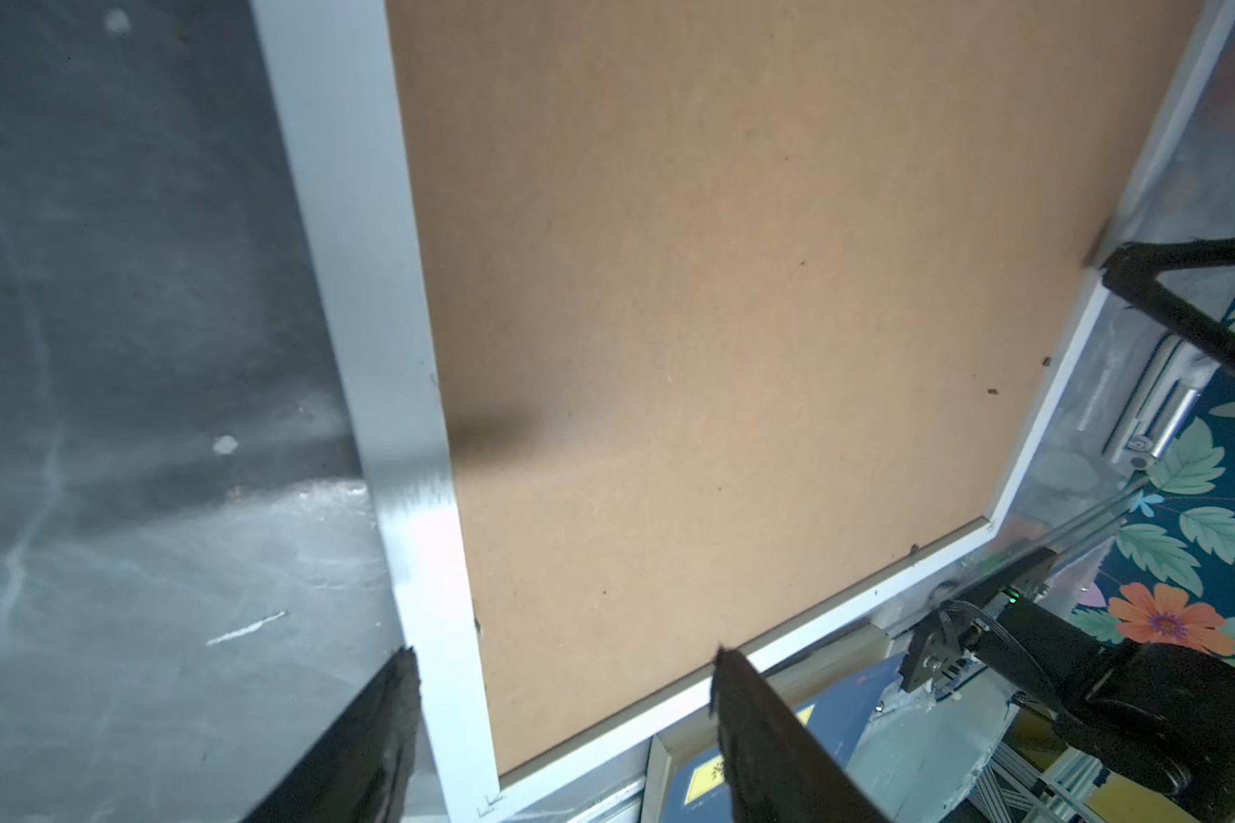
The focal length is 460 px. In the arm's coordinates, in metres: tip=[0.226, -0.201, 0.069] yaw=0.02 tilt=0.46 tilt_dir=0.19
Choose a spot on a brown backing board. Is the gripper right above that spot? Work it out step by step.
Brown backing board: pixel (764, 215)
Spot straight below the gripper: (501, 550)
Offset right in the image ≈ 0.076 m
Offset up in the image ≈ 0.083 m
Image right, in the arm's axes = (cos(yaw), sin(yaw)) = (cos(0.02), sin(0.02)) = (1.000, 0.020)
Image up, in the arm's axes = (-sin(yaw), cos(yaw)) = (-0.020, 1.000)
Move = offset right × image right + offset up × image up = 0.076 × (1.000, 0.020) + 0.083 × (-0.020, 1.000) = (0.074, 0.085) m
New position = tip + move = (0.226, -0.201) + (0.074, 0.085) = (0.300, -0.116) m
Distance to move = √(0.074² + 0.085²) = 0.113 m
Lined up (within 0.02 m)? 0.113 ≥ 0.02, so no
